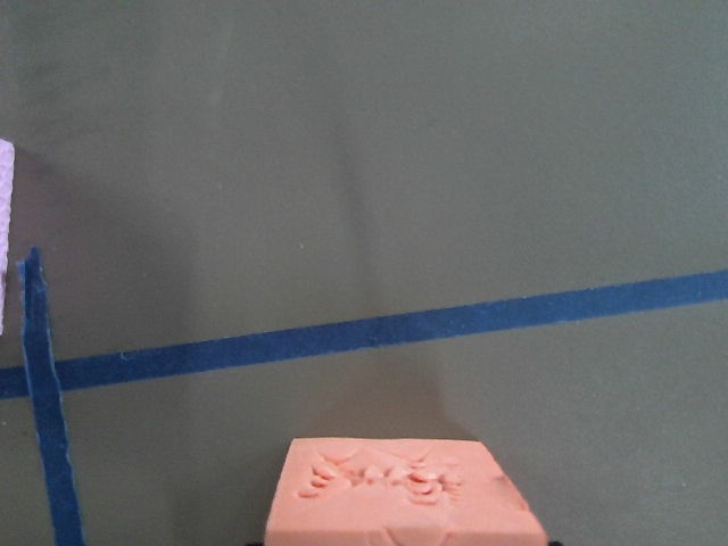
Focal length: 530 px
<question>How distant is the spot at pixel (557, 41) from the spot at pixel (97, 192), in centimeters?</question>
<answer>It's about 15.4 cm.</answer>
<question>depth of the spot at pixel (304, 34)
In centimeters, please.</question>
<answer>About 16.6 cm.</answer>
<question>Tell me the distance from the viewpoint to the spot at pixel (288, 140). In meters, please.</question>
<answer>Roughly 0.167 m.</answer>
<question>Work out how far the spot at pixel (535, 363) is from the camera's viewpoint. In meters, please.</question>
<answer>Around 0.173 m.</answer>
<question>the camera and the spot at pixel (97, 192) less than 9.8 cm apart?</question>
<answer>no</answer>
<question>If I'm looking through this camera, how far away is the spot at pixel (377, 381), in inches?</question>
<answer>Maybe 6.7 in.</answer>
